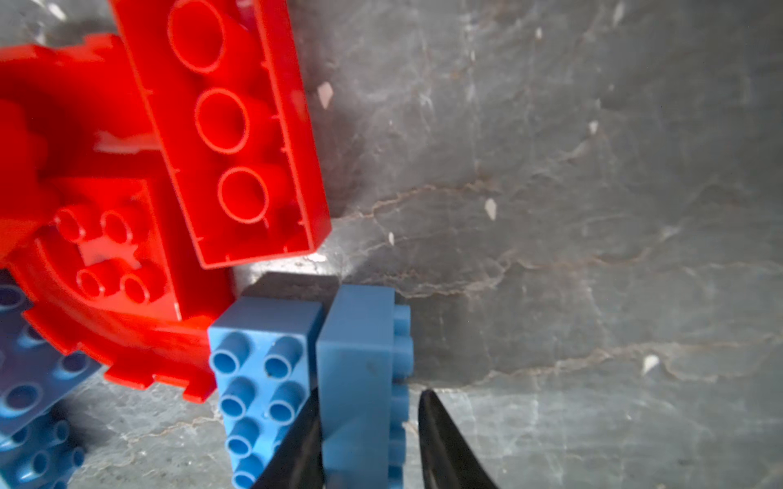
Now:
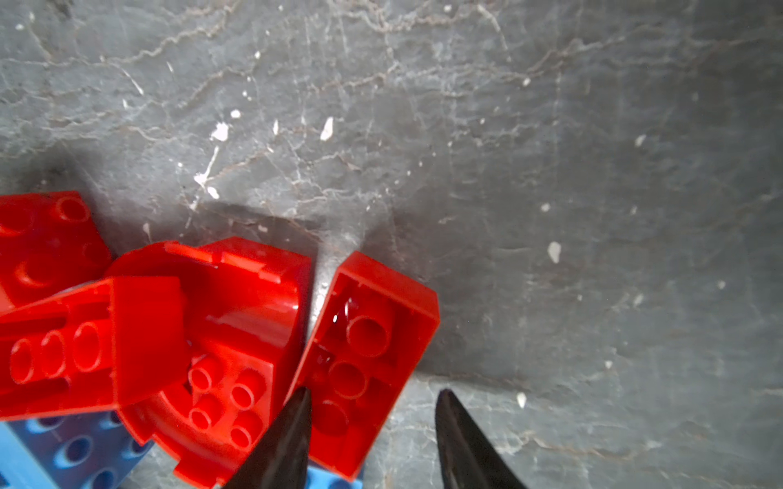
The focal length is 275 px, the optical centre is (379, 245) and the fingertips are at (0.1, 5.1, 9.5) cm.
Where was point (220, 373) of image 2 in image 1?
[97, 216]
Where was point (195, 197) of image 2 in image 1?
[39, 24]
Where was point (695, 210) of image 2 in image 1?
out of view
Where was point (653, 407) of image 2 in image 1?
[662, 176]
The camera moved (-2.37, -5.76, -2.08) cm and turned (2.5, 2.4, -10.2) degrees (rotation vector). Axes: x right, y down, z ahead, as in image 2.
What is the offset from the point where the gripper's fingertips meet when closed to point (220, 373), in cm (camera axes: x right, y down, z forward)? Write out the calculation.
In image 1: (97, 216)
Lens distortion: small
Without the rotation = (97, 216) rotated by (-2.5, -2.4, 10.2) degrees = (84, 175)
Parallax in y = 175 - 373 = -198 px
Pixels from centre = 175 - 245 = -70 px
Depth = (focal length * move down - pixels from centre * move ahead) / parallax = (275 * (-5.76) - (-70) * (-2.08)) / (-198) = (-1584 - 145.6) / (-198) = -1729.6 / (-198) = 8.7 cm
Right of the camera ~ -5.1 cm
Down from the camera ~ 3.8 cm
Offset = (right, down, depth) - fingertips = (-5.1, 3.8, 8.7) - (0.1, 5.1, 9.5) = (-5.2, -1.3, -0.8) cm
If I closed now, would that point be between the fingertips? no
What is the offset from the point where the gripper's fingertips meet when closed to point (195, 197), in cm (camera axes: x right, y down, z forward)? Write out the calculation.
In image 1: (39, 24)
Lens distortion: small
Without the rotation = (39, 24) rotated by (-2.5, -2.4, 10.2) degrees = (68, -25)
Parallax in y = -25 - 197 = -222 px
Pixels from centre = -25 - 245 = -270 px
Depth = (focal length * move down - pixels from centre * move ahead) / parallax = (275 * (-5.76) - (-270) * (-2.08)) / (-222) = (-1584 - 561.6) / (-222) = -2145.6 / (-222) = 9.7 cm
Right of the camera = (x - centre x) * depth / focal length = (195 - 379) * 9.7 / 275 = -6.5 cm
Down from the camera = (y - centre y) * depth / focal length = (197 - 245) * 9.7 / 275 = -1.7 cm
Offset = (right, down, depth) - fingertips = (-6.5, -1.7, 9.7) - (0.1, 5.1, 9.5) = (-6.6, -6.8, 0.2) cm
If I closed now, would that point be between the fingertips? no
